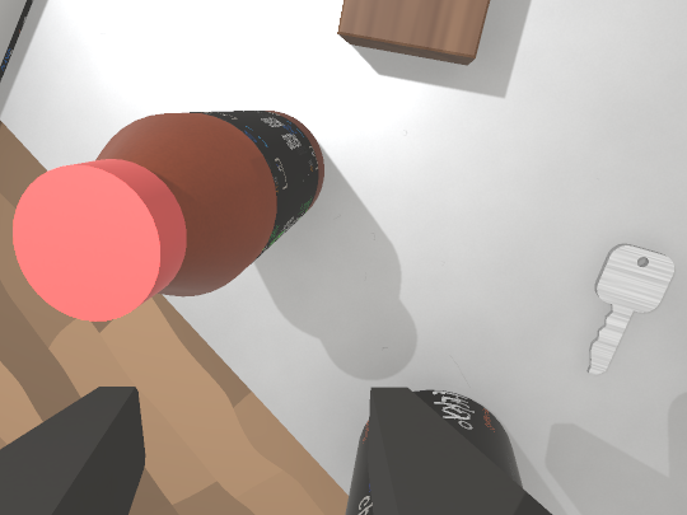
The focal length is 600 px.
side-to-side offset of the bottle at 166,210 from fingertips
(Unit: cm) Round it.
It's 2 centimeters to the left.
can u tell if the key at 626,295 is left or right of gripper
right
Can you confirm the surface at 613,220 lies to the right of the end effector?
Yep
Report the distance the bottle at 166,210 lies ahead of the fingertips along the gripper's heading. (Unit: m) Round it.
Roughly 0.02 meters ahead of the tips.
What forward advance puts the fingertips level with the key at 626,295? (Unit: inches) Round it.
5 inches forward.
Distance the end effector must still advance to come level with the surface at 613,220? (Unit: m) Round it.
Approximately 0.13 meters.
